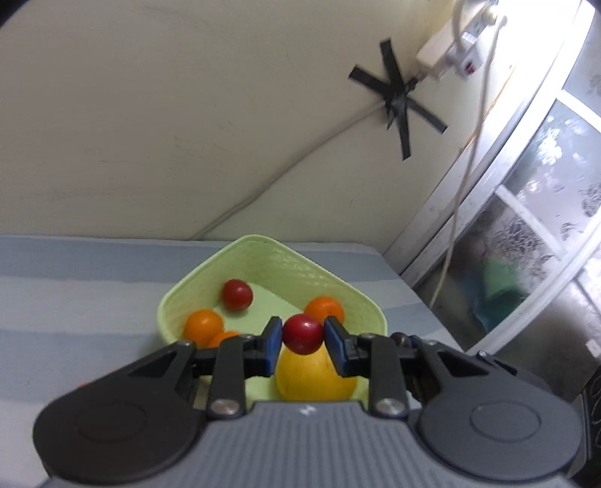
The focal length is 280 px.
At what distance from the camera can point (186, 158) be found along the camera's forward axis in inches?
9.42

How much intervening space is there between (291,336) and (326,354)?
65 mm

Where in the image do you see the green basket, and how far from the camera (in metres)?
[263, 247], 0.284 metres

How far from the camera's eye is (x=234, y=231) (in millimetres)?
340

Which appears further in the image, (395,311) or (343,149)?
(395,311)

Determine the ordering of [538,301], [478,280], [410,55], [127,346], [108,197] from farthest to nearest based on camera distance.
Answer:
[478,280] → [538,301] → [410,55] → [108,197] → [127,346]

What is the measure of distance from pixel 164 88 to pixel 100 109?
2.29 inches

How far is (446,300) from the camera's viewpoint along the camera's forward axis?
1.802ft

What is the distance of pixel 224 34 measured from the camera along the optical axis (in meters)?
0.167

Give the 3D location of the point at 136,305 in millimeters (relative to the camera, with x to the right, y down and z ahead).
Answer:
(-147, 39, 207)

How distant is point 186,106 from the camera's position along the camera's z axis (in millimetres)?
201

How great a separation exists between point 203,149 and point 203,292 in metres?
0.135

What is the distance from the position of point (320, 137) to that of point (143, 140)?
0.191 meters

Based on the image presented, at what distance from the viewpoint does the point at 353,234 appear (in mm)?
485

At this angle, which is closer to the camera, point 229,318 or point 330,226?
point 229,318

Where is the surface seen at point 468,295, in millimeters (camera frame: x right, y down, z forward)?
(334, 75, 512)

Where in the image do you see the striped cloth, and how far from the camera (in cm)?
(75,300), 17.3 cm

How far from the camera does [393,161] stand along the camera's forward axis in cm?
38.9

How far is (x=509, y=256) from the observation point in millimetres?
439
